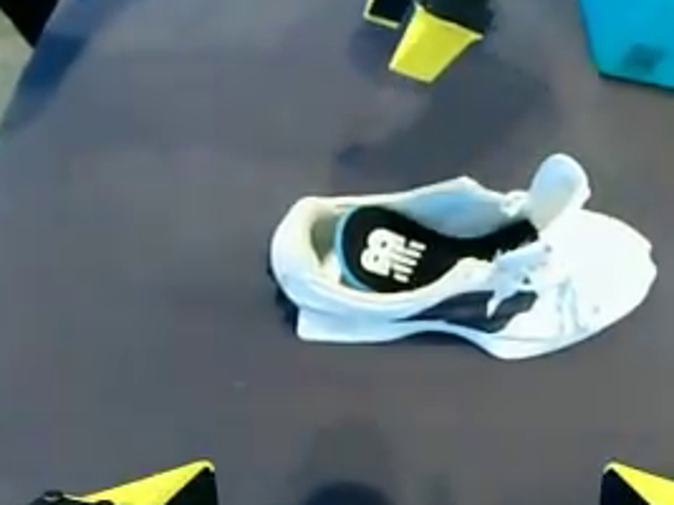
larger camera distance the spot at [612, 357] or the shoe at [465, 263] = spot at [612, 357]
larger camera distance the spot at [261, 311] or the spot at [251, 6] = spot at [251, 6]
larger camera distance the spot at [554, 498] or the spot at [167, 8] = spot at [167, 8]
